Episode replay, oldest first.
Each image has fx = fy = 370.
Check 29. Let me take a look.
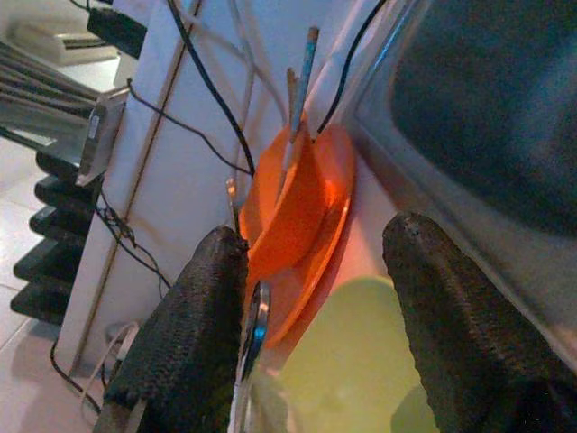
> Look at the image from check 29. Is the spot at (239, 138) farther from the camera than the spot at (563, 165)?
Yep.
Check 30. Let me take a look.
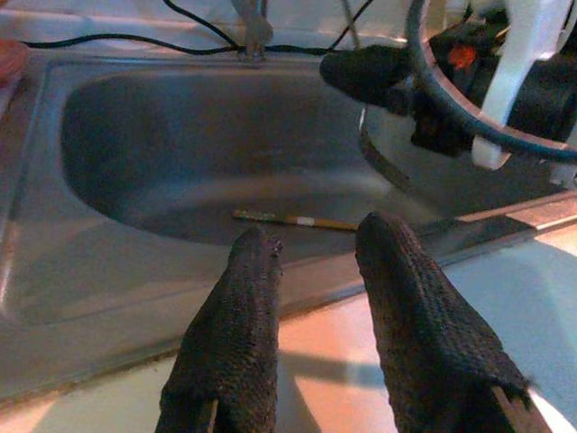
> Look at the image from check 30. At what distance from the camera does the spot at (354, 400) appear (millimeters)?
102mm.
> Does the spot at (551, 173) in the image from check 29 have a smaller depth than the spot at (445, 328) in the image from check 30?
Nope.
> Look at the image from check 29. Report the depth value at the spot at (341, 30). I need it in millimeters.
408mm.
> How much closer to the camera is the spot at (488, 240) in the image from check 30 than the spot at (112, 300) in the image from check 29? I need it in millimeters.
425mm.
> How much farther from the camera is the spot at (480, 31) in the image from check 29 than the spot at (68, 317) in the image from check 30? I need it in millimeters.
214mm.
